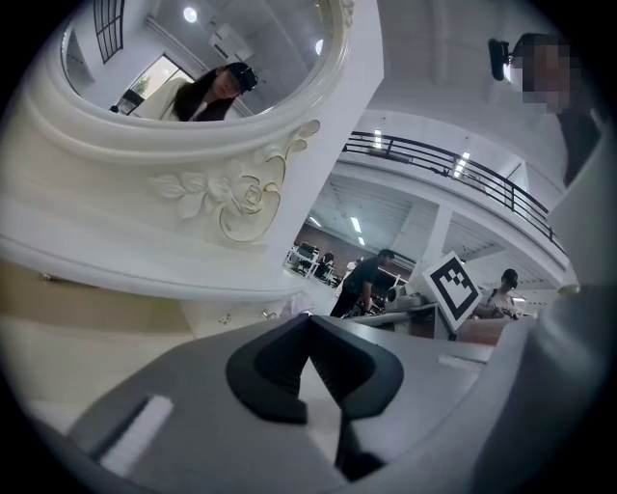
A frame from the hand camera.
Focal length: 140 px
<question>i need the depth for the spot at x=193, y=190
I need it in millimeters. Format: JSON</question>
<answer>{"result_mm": 161}</answer>
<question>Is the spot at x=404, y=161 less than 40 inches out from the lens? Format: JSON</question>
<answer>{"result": false}</answer>
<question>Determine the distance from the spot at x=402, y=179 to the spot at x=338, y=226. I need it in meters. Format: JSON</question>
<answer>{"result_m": 2.702}</answer>
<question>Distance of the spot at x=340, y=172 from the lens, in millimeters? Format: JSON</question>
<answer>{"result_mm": 2535}</answer>
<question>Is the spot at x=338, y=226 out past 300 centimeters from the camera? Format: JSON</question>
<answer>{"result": true}</answer>
